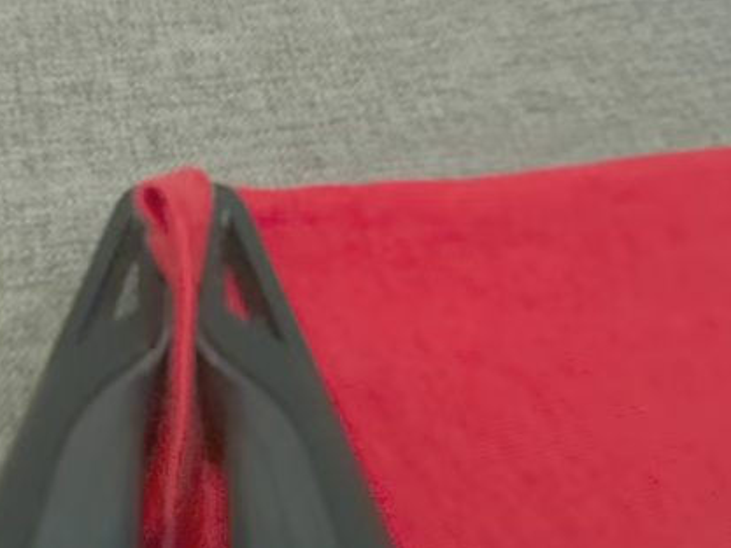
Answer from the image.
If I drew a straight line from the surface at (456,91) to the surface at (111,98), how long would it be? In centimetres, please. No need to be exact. ~5 cm
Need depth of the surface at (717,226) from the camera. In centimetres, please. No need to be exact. ~13 cm
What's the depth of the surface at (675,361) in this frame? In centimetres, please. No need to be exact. ~12 cm
